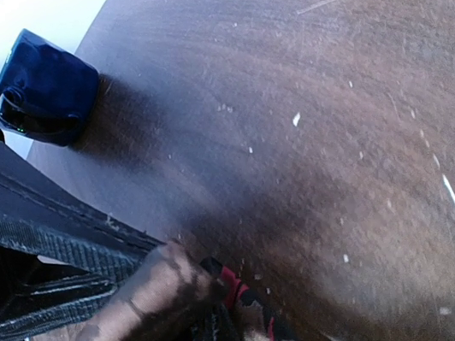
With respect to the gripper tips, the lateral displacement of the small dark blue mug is 12.2 cm left.
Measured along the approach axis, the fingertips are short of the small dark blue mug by 13.7 cm.
